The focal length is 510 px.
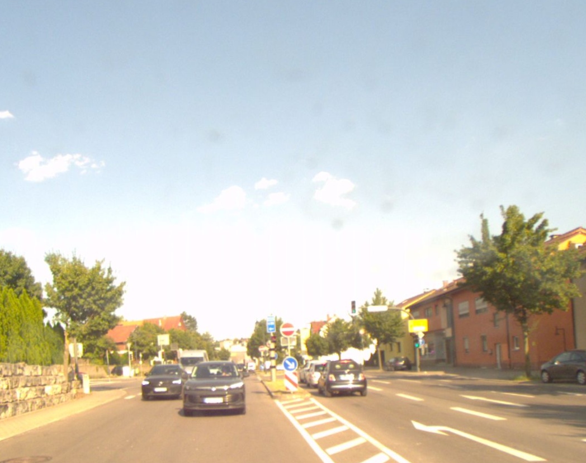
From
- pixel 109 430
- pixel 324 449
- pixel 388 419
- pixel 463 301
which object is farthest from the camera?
pixel 463 301

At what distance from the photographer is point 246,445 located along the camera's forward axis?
928cm

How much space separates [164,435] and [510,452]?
277 inches

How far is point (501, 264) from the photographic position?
27772 mm

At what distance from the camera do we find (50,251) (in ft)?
85.7

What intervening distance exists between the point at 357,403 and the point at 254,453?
1001 cm

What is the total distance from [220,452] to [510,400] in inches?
476

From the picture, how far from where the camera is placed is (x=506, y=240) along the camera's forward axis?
26.5 meters

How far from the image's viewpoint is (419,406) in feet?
52.4

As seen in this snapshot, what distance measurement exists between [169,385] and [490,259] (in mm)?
17475

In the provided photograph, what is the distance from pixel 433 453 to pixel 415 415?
6.02 metres

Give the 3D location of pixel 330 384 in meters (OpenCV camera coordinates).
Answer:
(1.46, 6.00, 19.69)

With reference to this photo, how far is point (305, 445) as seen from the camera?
904 centimetres

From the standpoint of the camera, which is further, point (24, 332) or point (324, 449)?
point (24, 332)

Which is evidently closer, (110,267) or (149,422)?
(149,422)

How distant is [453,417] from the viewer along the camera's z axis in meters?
12.9

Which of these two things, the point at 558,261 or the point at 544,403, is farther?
the point at 558,261

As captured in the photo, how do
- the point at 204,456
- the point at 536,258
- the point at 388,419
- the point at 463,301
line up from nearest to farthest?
1. the point at 204,456
2. the point at 388,419
3. the point at 536,258
4. the point at 463,301

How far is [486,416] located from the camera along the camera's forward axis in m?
13.1

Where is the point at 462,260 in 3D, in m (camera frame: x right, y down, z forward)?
(8.59, 1.80, 28.44)

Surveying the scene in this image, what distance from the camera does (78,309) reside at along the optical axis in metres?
26.9

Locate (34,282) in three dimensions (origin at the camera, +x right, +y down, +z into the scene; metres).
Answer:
(-18.39, 3.40, 34.31)

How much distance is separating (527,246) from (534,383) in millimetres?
6714
